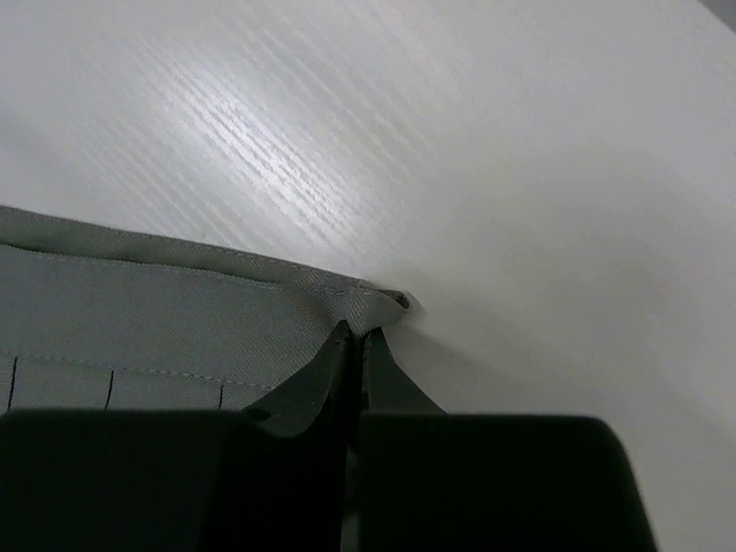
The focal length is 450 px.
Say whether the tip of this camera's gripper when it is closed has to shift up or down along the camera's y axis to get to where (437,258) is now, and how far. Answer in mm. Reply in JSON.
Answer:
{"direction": "up", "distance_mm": 24}

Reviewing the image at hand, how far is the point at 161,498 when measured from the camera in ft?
0.099

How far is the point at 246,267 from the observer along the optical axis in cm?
15.6

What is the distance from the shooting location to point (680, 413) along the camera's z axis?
0.150m

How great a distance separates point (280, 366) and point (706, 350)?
5.61 inches

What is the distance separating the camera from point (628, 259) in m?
0.146

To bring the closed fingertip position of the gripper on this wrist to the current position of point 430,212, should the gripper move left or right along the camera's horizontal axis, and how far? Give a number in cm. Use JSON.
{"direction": "right", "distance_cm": 2.3}

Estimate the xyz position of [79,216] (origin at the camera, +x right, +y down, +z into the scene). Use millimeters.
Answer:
(-109, -21, 164)

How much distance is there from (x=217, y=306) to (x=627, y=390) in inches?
5.61

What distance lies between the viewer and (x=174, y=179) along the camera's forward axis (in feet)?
0.520

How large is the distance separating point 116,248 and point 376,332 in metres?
0.100

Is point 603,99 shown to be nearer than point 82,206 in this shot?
Yes

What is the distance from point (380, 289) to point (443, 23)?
0.088m

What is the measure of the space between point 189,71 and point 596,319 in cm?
16.1

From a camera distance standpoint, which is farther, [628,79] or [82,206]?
[82,206]

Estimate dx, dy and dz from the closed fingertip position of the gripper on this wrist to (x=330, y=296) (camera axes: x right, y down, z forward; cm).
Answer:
(-1.0, -1.1, 0.2)

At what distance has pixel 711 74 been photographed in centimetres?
13.8

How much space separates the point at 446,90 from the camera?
14.6 centimetres

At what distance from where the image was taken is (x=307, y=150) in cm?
15.3

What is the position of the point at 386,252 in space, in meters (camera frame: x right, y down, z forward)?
(0.003, -0.007, 0.154)

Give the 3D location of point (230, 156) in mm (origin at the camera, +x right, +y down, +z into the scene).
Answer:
(-51, -40, 155)

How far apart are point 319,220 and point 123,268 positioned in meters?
0.071

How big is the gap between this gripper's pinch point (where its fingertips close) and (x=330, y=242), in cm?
3.2

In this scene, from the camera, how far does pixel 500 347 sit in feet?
0.503
